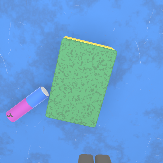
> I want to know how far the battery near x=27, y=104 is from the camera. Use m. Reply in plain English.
Relative to the camera, the battery near x=27, y=104 sits at a depth of 0.287 m.
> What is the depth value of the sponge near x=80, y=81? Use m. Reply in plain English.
From the lens, the sponge near x=80, y=81 is about 0.258 m away.
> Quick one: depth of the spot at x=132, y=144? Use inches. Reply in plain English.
The spot at x=132, y=144 is at a depth of 12.9 in.
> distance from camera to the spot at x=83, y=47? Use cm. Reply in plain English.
Looking through the camera, the spot at x=83, y=47 is about 24.7 cm away.
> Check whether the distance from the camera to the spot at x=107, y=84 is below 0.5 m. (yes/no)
Yes
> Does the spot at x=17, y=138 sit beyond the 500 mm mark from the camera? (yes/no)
No
